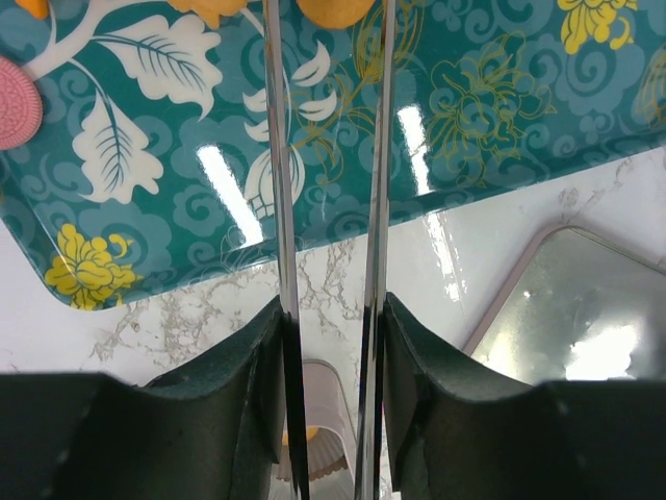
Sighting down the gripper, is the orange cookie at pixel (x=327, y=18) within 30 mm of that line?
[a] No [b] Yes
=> [a]
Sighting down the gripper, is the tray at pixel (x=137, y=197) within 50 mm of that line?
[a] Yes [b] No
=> [b]
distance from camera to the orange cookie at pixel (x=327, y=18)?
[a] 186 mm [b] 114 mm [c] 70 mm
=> [a]
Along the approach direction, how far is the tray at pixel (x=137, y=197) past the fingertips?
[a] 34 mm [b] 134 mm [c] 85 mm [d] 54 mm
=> [c]
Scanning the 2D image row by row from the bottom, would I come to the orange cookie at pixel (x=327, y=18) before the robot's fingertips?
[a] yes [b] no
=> [b]
